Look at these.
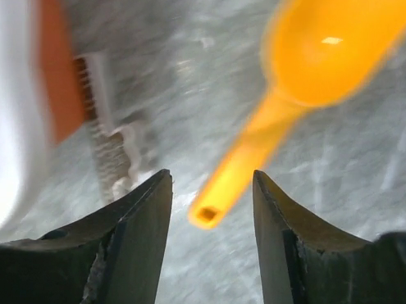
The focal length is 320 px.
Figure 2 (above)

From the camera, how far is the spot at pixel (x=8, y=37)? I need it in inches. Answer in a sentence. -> In this image, the depth of the spot at pixel (x=8, y=37) is roughly 5.1 inches.
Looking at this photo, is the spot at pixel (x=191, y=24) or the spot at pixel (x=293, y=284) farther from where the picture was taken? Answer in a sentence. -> Looking at the spot at pixel (x=191, y=24) and the spot at pixel (x=293, y=284), the one further back is the spot at pixel (x=191, y=24).
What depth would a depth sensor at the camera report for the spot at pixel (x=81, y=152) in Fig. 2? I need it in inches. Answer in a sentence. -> The distance between the lens and the spot at pixel (x=81, y=152) in Fig. 2 is 10.2 inches.
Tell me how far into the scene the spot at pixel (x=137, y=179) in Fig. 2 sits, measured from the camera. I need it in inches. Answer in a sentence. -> From where the picture was taken, the spot at pixel (x=137, y=179) in Fig. 2 is about 9.7 inches away.
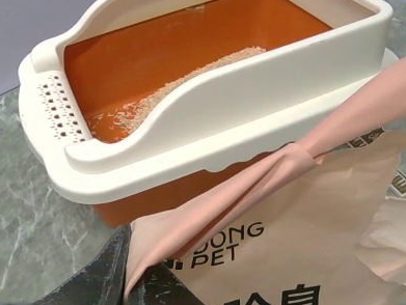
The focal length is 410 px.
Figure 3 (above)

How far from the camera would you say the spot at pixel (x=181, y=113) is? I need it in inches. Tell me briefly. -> The spot at pixel (x=181, y=113) sits 14.1 inches from the camera.
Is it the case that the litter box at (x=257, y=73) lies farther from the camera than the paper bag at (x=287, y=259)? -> yes
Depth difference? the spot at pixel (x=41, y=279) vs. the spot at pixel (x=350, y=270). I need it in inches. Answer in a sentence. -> Taking the spot at pixel (x=350, y=270) as the reference, the spot at pixel (x=41, y=279) is farther away by 8.4 inches.
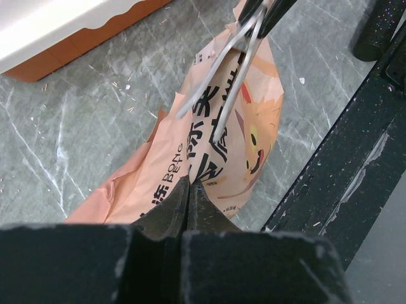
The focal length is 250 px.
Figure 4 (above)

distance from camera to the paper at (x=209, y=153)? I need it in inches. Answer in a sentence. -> Measured from the camera, the paper at (x=209, y=153) is 5.6 inches away.
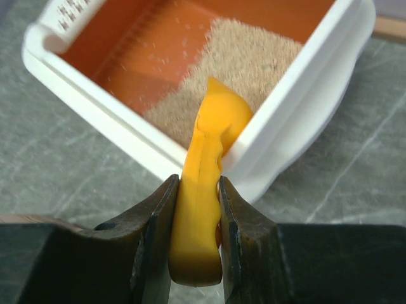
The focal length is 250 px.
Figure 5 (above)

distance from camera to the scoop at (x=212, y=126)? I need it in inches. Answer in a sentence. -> The estimated depth of the scoop at (x=212, y=126) from the camera is 7.1 inches.
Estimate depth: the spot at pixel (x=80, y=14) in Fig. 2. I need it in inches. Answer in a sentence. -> The spot at pixel (x=80, y=14) in Fig. 2 has a depth from the camera of 9.1 inches.
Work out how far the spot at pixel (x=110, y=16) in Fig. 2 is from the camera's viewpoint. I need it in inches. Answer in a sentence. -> The spot at pixel (x=110, y=16) in Fig. 2 lies at roughly 8.9 inches from the camera.
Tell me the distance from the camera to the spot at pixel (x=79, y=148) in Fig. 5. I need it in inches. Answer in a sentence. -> The camera is separated from the spot at pixel (x=79, y=148) in Fig. 5 by 16.4 inches.
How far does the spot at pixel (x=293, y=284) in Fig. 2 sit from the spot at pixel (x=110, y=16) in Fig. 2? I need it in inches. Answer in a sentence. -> The vector from the spot at pixel (x=110, y=16) in Fig. 2 to the spot at pixel (x=293, y=284) in Fig. 2 has a length of 8.6 inches.
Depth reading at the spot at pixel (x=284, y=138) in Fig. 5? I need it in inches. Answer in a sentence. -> The spot at pixel (x=284, y=138) in Fig. 5 is at a depth of 8.7 inches.
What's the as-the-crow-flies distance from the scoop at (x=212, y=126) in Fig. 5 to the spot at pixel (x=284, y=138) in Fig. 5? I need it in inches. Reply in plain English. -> Straight-line distance, the scoop at (x=212, y=126) in Fig. 5 to the spot at pixel (x=284, y=138) in Fig. 5: 3.0 inches.
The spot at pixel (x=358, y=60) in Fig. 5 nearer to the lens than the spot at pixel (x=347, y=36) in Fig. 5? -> no
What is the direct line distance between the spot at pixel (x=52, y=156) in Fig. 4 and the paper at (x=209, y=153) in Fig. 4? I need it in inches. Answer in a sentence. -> The vector from the spot at pixel (x=52, y=156) in Fig. 4 to the paper at (x=209, y=153) in Fig. 4 has a length of 10.2 inches.
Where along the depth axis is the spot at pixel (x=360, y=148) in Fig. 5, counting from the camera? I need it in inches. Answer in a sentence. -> Relative to the camera, the spot at pixel (x=360, y=148) in Fig. 5 sits at a depth of 12.8 inches.
